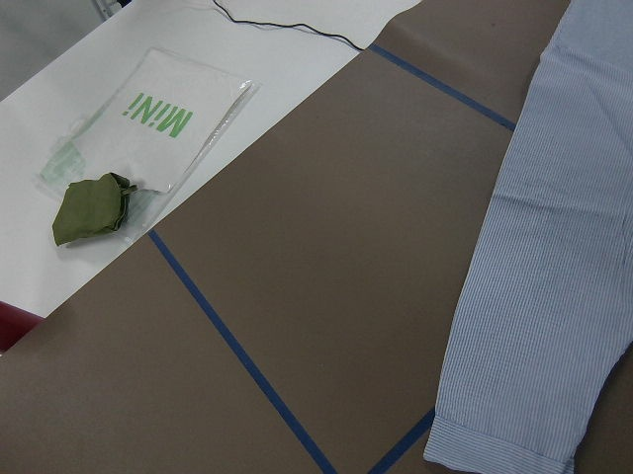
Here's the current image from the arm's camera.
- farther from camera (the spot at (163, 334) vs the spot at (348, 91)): The spot at (348, 91).
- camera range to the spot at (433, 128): 56 centimetres.
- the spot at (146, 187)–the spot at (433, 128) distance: 49 centimetres.
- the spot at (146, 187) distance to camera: 78 centimetres.
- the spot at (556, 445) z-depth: 38 centimetres.
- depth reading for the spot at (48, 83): 100 centimetres.
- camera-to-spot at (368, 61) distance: 64 centimetres.
